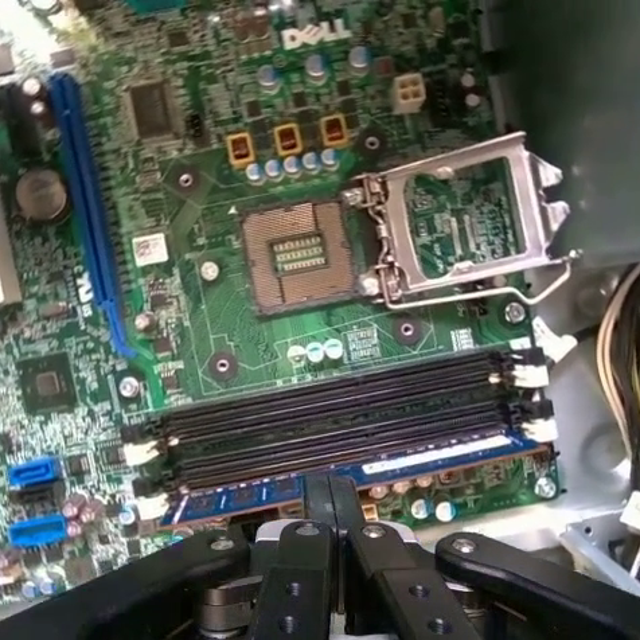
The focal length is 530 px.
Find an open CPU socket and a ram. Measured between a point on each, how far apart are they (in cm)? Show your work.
Open CPU socket: pixel (297, 257), depth ≈ 21.1 cm
Ram: pixel (452, 461), depth ≈ 18.3 cm
Difference in the image plane ≈ 9.1 cm
Depth difference = 21.1 - 18.3 = 2.8 cm
Straight-line distance = √(difference in the image plane² + depth difference²) = √(9.1² + 2.8²) = 9.5 cm
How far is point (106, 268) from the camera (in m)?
0.203
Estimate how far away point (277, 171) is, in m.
0.202
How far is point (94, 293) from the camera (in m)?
0.204
